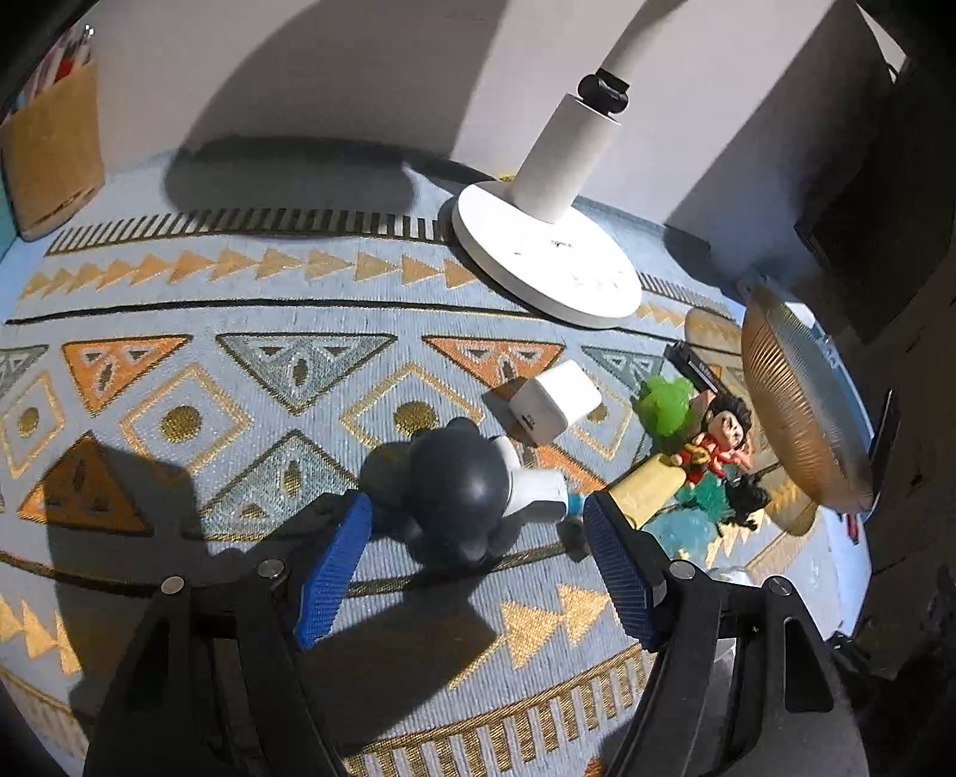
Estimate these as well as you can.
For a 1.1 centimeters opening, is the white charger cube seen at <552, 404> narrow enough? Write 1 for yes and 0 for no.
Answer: 0
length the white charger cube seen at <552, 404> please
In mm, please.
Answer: That's around 37 millimeters.
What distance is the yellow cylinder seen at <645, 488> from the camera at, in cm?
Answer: 16.1 centimeters, roughly.
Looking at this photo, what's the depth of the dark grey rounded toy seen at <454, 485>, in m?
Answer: 0.106 meters or so.
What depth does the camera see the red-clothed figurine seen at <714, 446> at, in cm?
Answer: It's 17.2 centimeters away.
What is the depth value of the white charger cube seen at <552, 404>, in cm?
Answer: Maybe 14.9 centimeters.
